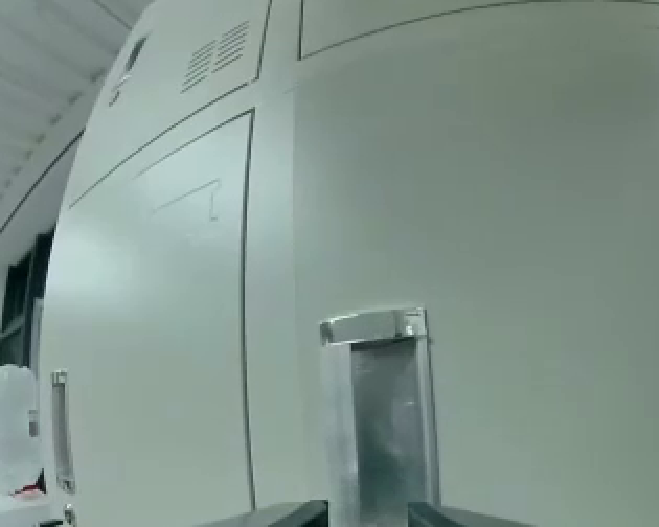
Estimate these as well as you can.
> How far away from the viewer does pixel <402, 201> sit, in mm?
Depth: 133mm.
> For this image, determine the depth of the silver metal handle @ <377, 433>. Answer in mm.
Maybe 102mm.
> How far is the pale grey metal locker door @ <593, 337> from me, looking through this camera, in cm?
About 8.4cm.
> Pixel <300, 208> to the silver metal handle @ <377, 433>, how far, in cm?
Approximately 10.7cm.
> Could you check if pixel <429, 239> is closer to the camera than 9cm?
nope
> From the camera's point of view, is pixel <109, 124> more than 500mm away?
nope
